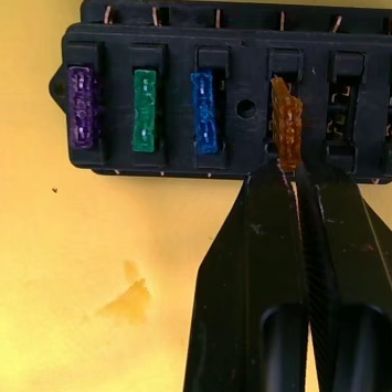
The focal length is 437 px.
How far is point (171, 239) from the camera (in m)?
0.144
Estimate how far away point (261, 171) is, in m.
0.094
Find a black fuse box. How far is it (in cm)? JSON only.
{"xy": [240, 148], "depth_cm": 11.5}
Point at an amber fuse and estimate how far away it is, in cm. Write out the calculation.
Pixel: (287, 123)
Endpoints: (286, 84), (288, 172)
Span in pixels = √((288 − 286)² + (172 − 84)²) = 88 px
True span ≈ 2.2 cm
Distance from the camera = focal length × true span ÷ span in pixels = 437 × 2.2 ÷ 88 = 10.9 cm
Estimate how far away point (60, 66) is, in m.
0.120
